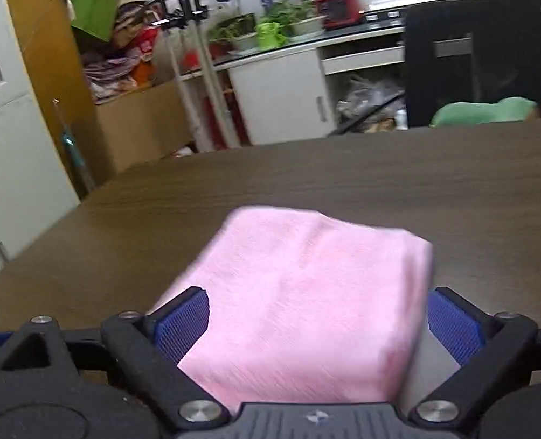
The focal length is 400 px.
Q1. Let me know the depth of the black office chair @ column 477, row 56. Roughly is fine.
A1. about 34 in

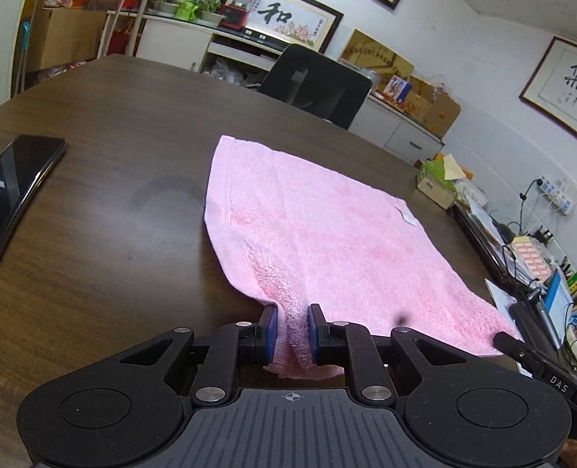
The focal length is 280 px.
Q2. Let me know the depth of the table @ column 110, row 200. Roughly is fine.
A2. about 8 in

